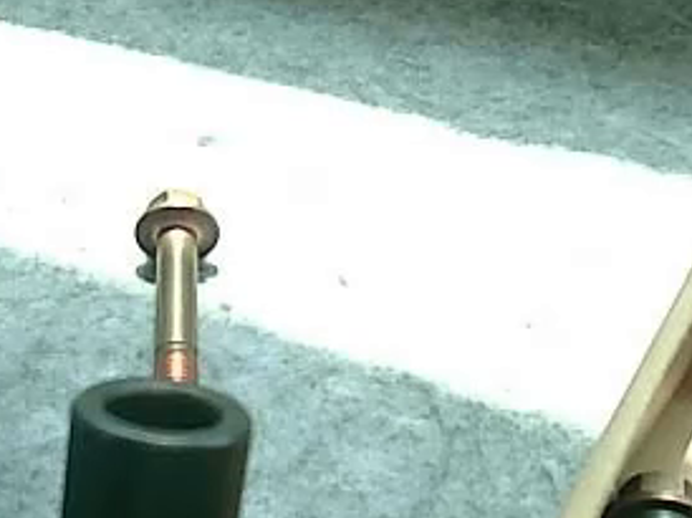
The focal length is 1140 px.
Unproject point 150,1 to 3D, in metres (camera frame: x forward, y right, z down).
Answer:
(0.368, -0.062, -0.082)

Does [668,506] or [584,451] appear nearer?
[668,506]

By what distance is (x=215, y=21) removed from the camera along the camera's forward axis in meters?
0.364

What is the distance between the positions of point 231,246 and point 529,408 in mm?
83

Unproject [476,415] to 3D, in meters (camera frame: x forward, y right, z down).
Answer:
(0.255, 0.029, 0.035)

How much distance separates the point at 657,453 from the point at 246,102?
0.501 feet

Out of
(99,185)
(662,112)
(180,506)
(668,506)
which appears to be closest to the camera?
(180,506)

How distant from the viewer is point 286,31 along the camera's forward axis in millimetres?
362

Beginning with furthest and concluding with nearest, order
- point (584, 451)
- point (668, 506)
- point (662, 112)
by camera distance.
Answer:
point (662, 112)
point (584, 451)
point (668, 506)

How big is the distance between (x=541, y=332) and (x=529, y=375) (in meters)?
0.015

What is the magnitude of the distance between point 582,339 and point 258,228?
83 millimetres

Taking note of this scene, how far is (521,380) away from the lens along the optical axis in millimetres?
264

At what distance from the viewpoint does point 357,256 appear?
290 millimetres

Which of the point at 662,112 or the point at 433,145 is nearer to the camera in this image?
the point at 433,145

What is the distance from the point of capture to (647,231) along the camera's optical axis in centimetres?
30.9

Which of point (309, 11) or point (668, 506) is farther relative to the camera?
point (309, 11)

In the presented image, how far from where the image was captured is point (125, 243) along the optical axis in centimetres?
28.3

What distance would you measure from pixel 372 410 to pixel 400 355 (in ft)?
0.062

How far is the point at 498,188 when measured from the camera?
1.037ft

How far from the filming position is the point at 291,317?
0.271 m

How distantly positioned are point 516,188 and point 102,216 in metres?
0.111

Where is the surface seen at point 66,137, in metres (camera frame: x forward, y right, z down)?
(0.312, -0.077, -0.034)

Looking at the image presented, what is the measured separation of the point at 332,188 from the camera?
30.9 centimetres
